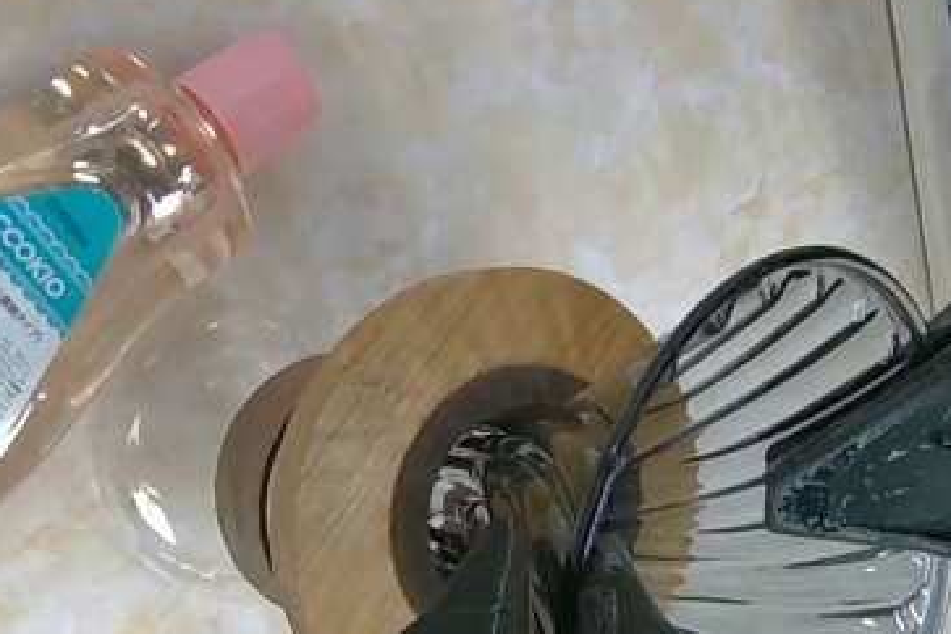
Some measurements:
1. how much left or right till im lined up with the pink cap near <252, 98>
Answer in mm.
81 mm left
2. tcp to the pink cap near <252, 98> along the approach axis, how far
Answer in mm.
~161 mm
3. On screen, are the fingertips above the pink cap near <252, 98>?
no
